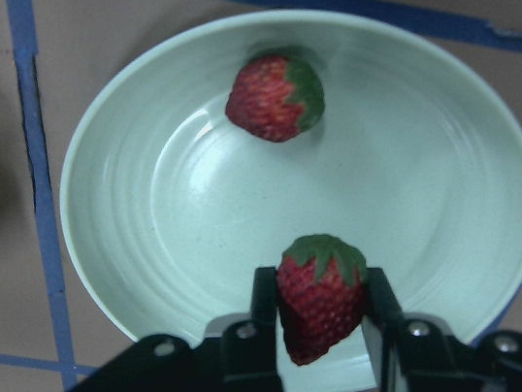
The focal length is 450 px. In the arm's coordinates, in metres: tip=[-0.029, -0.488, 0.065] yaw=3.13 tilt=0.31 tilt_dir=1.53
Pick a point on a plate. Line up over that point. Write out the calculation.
Plate: at (414, 170)
Where the gripper would land: (321, 293)
Gap right in the picture ≈ 0.042 m
Gap up in the picture ≈ 0.019 m
Picture right, in the arm's axes = (cos(yaw), sin(yaw)) = (cos(3.13), sin(3.13)) = (-1.000, 0.012)
Picture up, in the arm's axes = (-sin(yaw), cos(yaw)) = (-0.012, -1.000)
Move = gap right × picture right + gap up × picture up = 0.042 × (-1.000, 0.012) + 0.019 × (-0.012, -1.000) = (-0.042, -0.018) m
Goal = tip + move = (-0.029, -0.488) + (-0.042, -0.018) = (-0.071, -0.506) m
Distance to move = √((-0.042)² + (-0.018)²) = 0.046 m
Lined up before moving (within 0.02 m)? 0.046 ≥ 0.02, so no
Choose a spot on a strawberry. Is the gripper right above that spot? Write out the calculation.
Strawberry: at (322, 271)
Where the gripper would land: (321, 293)
Gap right in the picture ≈ 0.000 m
Gap up in the picture ≈ 0.028 m
Picture right, in the arm's axes = (cos(yaw), sin(yaw)) = (cos(3.13), sin(3.13)) = (-1.000, 0.012)
Picture up, in the arm's axes = (-sin(yaw), cos(yaw)) = (-0.012, -1.000)
Move = gap right × picture right + gap up × picture up = 0.000 × (-1.000, 0.012) + 0.028 × (-0.012, -1.000) = (0.000, -0.028) m
Goal = tip + move = (-0.029, -0.488) + (0.000, -0.028) = (-0.029, -0.516) m
Distance to move = √(0.000² + (-0.028)²) = 0.028 m
Lined up (within 0.02 m)? 0.028 ≥ 0.02, so no
